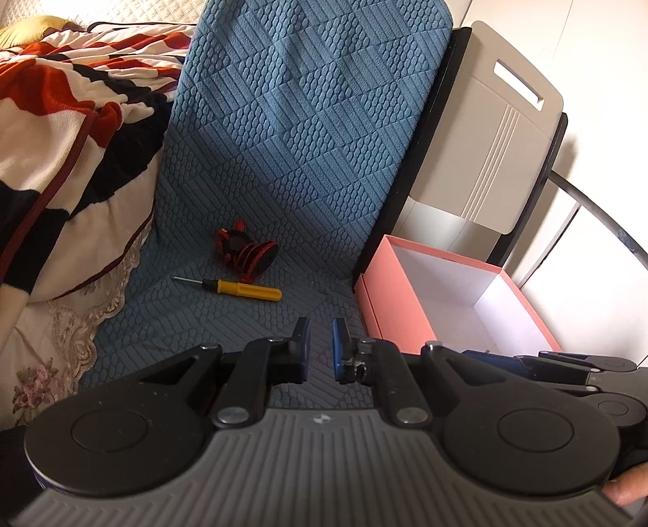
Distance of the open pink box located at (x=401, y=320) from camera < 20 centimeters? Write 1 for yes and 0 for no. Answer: 0
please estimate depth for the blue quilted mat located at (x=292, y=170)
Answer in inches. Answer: 17.7 inches.
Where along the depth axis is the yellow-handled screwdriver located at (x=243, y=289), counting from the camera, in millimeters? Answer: 426 millimeters.
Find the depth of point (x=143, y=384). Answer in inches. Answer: 2.5 inches.
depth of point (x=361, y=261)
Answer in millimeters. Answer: 558 millimeters.
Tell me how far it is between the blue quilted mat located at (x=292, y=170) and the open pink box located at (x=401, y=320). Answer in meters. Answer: 0.270 meters.
